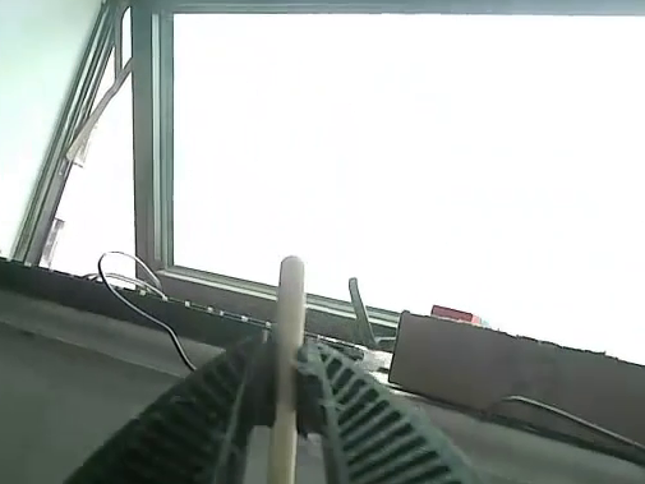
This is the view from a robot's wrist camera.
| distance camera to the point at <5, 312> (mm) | 488 |
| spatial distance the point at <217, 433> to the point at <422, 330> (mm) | 284 |
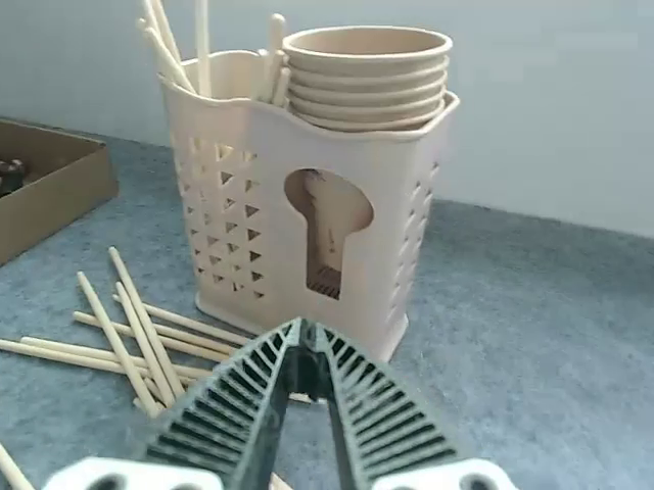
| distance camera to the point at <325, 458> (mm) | 237 |
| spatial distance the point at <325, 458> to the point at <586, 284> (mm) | 260 |
